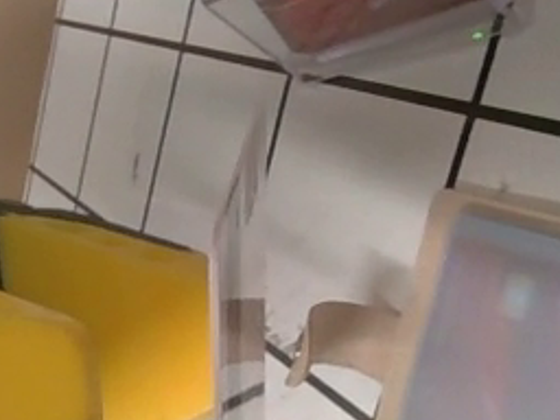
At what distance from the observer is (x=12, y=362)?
3.92 inches

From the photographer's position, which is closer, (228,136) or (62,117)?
(228,136)

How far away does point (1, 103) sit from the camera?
2.123 feet

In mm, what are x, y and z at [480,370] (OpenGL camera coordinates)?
(52, -42, -226)

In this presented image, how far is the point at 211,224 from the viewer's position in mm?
373

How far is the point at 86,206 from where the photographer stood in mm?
498

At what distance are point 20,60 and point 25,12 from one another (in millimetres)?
34

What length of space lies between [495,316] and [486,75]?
0.229 ft

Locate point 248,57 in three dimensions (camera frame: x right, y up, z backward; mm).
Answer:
(-14, 62, -365)

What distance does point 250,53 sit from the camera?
364 millimetres

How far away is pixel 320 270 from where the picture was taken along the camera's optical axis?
30.4 centimetres

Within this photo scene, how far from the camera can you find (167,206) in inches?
16.14

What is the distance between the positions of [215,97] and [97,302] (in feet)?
0.809

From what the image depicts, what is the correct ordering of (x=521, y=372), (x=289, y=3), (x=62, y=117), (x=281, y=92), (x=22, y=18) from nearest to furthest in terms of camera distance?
(x=521, y=372) < (x=289, y=3) < (x=281, y=92) < (x=62, y=117) < (x=22, y=18)

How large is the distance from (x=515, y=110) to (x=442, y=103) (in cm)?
2.8

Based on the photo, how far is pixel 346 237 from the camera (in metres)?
0.294

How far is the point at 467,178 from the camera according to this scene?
0.254 metres

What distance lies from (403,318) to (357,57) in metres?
0.094

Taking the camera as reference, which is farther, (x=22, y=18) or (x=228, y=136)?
(x=22, y=18)

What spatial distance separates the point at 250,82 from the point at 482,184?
0.140 m

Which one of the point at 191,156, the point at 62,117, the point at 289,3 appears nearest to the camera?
the point at 289,3

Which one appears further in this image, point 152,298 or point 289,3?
point 289,3

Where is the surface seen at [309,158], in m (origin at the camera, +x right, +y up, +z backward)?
(0.010, 0.018, -0.319)
